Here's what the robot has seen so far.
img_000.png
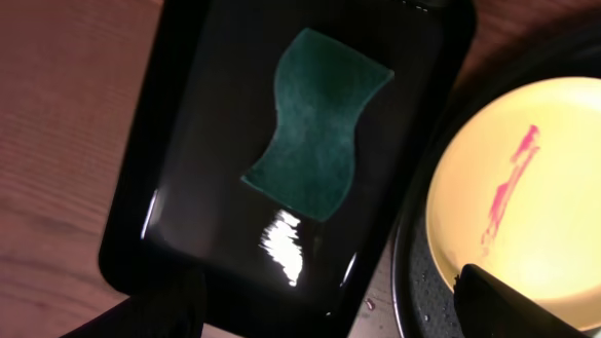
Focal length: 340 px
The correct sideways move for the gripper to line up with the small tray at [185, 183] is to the left.
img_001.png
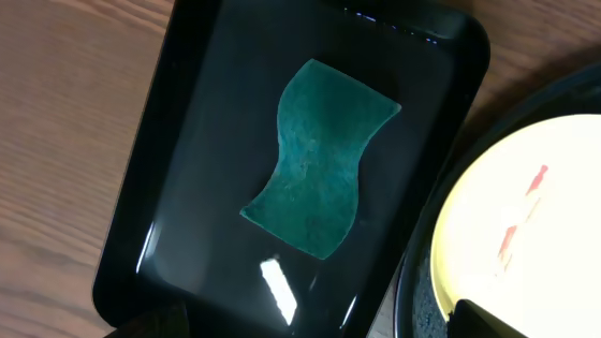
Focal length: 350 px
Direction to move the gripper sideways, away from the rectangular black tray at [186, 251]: right.
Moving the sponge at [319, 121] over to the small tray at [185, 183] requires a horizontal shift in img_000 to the left.
